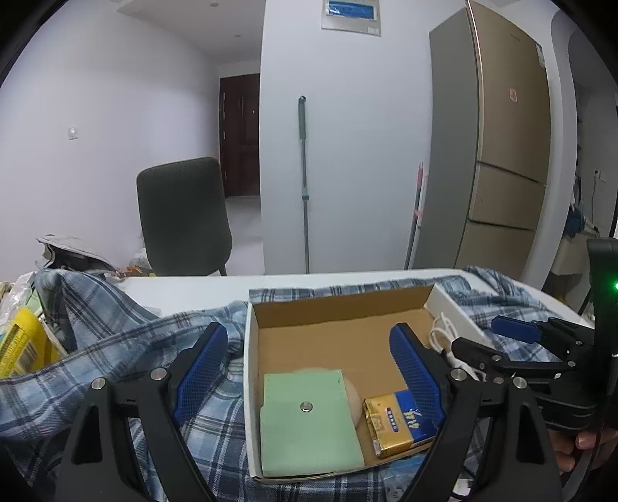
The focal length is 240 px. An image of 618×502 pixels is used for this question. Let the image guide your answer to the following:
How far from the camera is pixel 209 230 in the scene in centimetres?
94.2

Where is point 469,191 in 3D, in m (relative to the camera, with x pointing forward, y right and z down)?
(0.795, 0.672, -0.290)

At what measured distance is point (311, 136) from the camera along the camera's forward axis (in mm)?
1130

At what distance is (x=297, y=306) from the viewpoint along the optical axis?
0.263 metres

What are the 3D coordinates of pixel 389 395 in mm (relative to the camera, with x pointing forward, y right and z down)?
(176, 71, 119)

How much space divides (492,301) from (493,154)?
76.9 cm

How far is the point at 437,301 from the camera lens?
27.8cm

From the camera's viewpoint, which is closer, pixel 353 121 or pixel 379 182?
pixel 353 121

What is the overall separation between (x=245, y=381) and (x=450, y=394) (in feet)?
0.488

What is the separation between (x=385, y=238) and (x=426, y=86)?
977 mm

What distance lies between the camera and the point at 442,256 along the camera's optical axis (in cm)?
106.1

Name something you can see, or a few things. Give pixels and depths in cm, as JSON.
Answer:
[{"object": "cardboard box", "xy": [348, 309], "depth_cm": 27.7}, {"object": "green pouch", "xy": [309, 421], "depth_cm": 15.0}]

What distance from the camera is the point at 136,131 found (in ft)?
4.785

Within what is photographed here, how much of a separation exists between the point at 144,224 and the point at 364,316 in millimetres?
924

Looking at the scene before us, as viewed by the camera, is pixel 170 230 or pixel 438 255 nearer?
pixel 170 230

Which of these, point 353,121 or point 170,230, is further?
point 353,121

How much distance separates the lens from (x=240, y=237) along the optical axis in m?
2.545

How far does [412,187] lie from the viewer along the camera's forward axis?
124.1 cm
